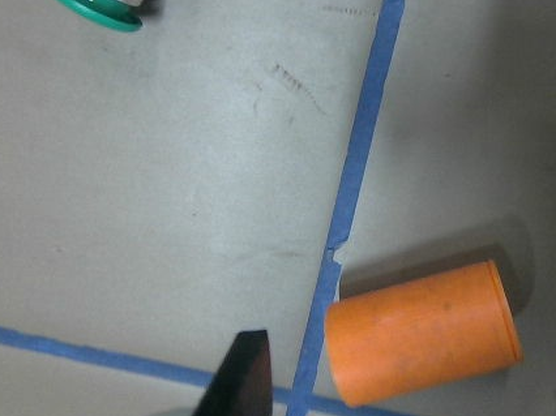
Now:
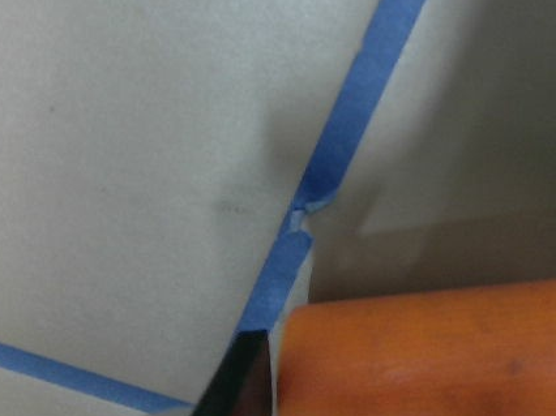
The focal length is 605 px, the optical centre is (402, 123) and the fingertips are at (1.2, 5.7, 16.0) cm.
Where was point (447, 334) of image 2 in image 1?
[412, 296]
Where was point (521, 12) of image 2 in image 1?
[424, 121]
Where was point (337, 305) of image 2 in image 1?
[356, 295]
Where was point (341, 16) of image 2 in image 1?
[335, 140]
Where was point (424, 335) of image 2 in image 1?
[400, 299]
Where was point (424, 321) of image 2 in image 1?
[399, 293]
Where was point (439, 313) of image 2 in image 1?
[407, 287]
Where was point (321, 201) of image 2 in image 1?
[342, 241]
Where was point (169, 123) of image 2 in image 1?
[255, 211]
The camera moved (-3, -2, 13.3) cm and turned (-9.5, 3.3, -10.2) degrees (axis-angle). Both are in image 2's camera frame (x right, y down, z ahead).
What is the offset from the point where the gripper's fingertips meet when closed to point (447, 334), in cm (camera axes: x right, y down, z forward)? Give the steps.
Same point in image 1: (412, 296)
Lens distortion: small
Without the rotation = (412, 296) rotated by (9.5, -3.3, 10.2) degrees = (356, 188)
Shift in y = 188 - 334 = -146 px
Pixels from centre = 188 - 123 = 65 px
Depth = (focal length * move down - pixels from centre * move ahead) / shift = (605 * (-2) - 65 * 13.3) / (-146) = (-1210 - 864.5) / (-146) = -2074.5 / (-146) = 14.2 cm
Right of the camera = (x - centre x) * depth / focal length = (447 - 402) * 14.2 / 605 = 1.1 cm
Down from the camera = (y - centre y) * depth / focal length = (334 - 123) * 14.2 / 605 = 5.0 cm
From the fingertips = (right, down, depth) - fingertips = (1.1, 5.0, 14.2) - (1.2, 5.7, 16.0) = (-0.1, -0.7, -1.8) cm
If I closed now, would that point be between the fingertips? maybe
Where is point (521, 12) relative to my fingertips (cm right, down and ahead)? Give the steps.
Same point in image 1: (424, 121)
Lens distortion: small
Without the rotation = (424, 121) rotated by (9.5, -3.3, 10.2) degrees = (398, 21)
Shift in x = 398 - 521 = -123 px
Pixels from centre = 398 - 402 = -4 px
Depth = (focal length * move right - pixels from centre * move ahead) / shift = (605 * (-3) - (-4) * 13.3) / (-123) = (-1815 - (-53.2)) / (-123) = -1761.8 / (-123) = 14.3 cm
Right of the camera = (x - centre x) * depth / focal length = (521 - 402) * 14.3 / 605 = 2.8 cm
Down from the camera = (y - centre y) * depth / focal length = (12 - 123) * 14.3 / 605 = -2.6 cm
From the fingertips = (right, down, depth) - fingertips = (2.8, -2.6, 14.3) - (1.2, 5.7, 16.0) = (1.6, -8.3, -1.7) cm
If I closed now, would that point be between the fingertips? no
